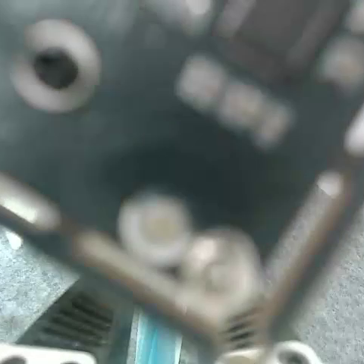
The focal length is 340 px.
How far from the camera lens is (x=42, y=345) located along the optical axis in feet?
0.255

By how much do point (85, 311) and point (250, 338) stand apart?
4.3 cm

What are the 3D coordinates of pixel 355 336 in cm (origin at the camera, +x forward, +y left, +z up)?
(30.8, -15.7, -14.1)

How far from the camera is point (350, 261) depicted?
0.356 metres

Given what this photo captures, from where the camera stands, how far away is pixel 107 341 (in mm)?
82

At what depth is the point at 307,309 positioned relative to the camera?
12.46 inches

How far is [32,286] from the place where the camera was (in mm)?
292

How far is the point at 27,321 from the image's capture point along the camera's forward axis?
0.278 metres

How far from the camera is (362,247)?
37.0 centimetres

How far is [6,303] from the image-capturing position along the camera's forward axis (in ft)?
0.927

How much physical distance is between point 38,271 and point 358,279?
307 millimetres

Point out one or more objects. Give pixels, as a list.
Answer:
- turquoise strip (158, 341)

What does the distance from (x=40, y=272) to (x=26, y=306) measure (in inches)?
1.14

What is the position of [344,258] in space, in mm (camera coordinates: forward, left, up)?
(357, -171, -80)
